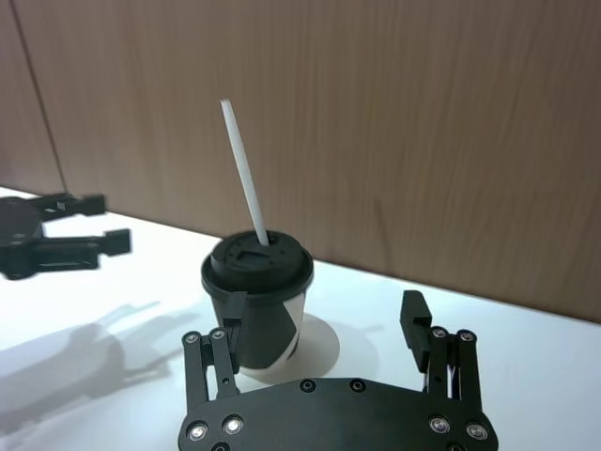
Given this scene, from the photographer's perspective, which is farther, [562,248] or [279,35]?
[279,35]

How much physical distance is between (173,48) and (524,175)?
41.0cm

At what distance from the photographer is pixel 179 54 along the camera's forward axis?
0.440 metres

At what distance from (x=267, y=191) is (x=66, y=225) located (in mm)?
327

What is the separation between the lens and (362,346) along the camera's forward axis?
372mm

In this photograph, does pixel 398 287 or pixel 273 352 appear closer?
pixel 273 352

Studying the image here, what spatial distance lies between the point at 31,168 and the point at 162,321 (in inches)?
18.92

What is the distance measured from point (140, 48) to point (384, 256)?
39.6 centimetres

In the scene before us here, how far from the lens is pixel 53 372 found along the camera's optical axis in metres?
0.326

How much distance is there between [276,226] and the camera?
1.592 ft

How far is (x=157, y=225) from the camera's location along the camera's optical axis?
568mm

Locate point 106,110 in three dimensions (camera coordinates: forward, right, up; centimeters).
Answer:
(52.6, -28.1, 16.6)

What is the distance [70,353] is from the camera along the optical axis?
0.346 m

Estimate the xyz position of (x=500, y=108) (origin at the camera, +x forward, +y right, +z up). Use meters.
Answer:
(0.325, 0.175, 0.104)

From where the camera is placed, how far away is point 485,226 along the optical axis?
371mm

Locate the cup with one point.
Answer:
(258, 292)

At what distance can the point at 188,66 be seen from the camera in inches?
17.39

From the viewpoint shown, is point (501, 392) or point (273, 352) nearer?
point (273, 352)
